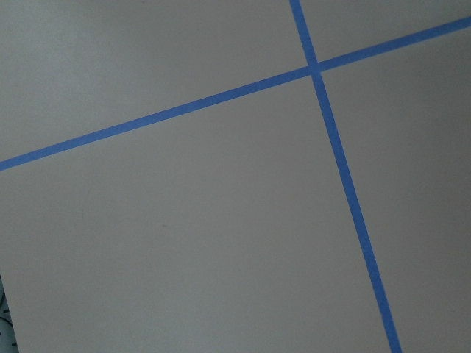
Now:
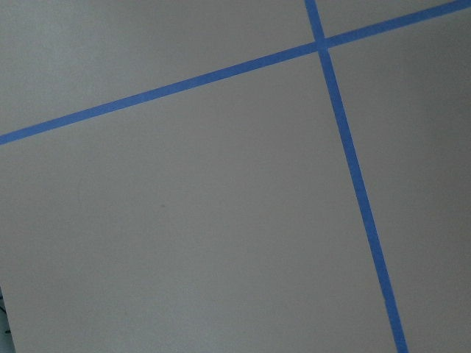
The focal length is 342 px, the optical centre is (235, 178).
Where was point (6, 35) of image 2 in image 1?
[12, 63]
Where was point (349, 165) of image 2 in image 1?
[344, 183]
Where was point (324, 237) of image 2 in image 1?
[321, 253]
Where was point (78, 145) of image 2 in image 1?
[82, 167]
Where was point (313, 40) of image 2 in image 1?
[306, 64]
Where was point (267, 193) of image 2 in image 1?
[266, 211]
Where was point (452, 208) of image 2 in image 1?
[444, 223]
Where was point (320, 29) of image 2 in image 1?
[313, 53]
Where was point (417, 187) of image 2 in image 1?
[410, 203]
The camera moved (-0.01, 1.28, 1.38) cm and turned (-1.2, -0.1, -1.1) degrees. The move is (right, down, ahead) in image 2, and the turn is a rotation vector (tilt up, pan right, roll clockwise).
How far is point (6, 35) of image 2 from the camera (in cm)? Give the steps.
In image 1: (12, 63)
Lens distortion: small
Corrected for the turn = (12, 63) rotated by (1.2, 0.1, 1.1) degrees = (14, 51)
Parallax in y = 51 − 35 = 16 px
Pixels from centre = 51 − 178 = -127 px
Depth = (focal length × move down − pixels from centre × move ahead) / parallax = (342 × 1.28 − (-127) × 1.38) / 16 = (437.76 − (-175.26)) / 16 = 613.02 / 16 = 38.3 cm
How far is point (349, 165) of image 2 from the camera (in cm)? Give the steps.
In image 1: (344, 183)
Lens distortion: small
Corrected for the turn = (344, 183) rotated by (1.2, 0.1, 1.1) degrees = (345, 178)
Parallax in y = 178 − 165 = 13 px
Pixels from centre = 178 − 178 = 0 px
Depth = (focal length × move down − pixels from centre × move ahead) / parallax = (342 × 1.28 − 0 × 1.38) / 13 = (437.76 − 0) / 13 = 437.76 / 13 = 33.7 cm
